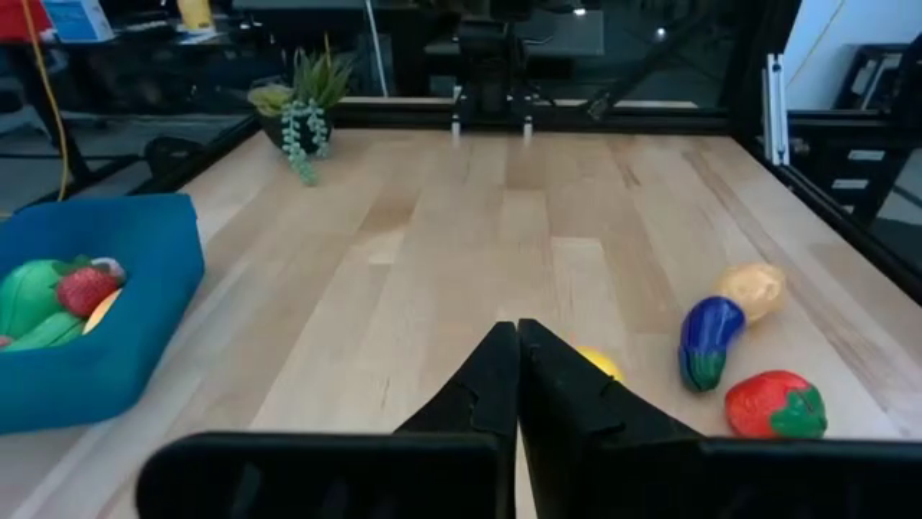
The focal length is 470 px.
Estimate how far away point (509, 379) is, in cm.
7.6
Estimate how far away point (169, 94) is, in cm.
326.7
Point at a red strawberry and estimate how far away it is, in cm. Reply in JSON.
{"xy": [88, 286], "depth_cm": 31.3}
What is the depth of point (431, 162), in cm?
60.1
